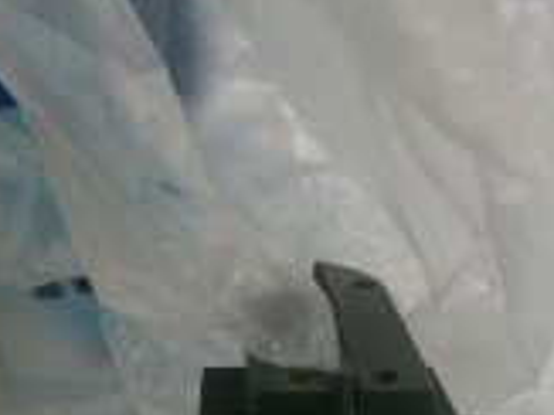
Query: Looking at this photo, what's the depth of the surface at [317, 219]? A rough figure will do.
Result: Relative to the camera, the surface at [317, 219] sits at a depth of 11 cm.
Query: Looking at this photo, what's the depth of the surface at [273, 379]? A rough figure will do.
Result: Relative to the camera, the surface at [273, 379] sits at a depth of 8 cm.
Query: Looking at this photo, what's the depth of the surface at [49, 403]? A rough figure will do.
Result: Relative to the camera, the surface at [49, 403] sits at a depth of 18 cm.
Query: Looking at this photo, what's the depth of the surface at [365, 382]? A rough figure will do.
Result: Relative to the camera, the surface at [365, 382] sits at a depth of 8 cm.
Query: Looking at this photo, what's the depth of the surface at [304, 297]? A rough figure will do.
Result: Relative to the camera, the surface at [304, 297] sits at a depth of 10 cm.
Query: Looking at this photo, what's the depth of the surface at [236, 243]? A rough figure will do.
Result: Relative to the camera, the surface at [236, 243] sits at a depth of 10 cm.
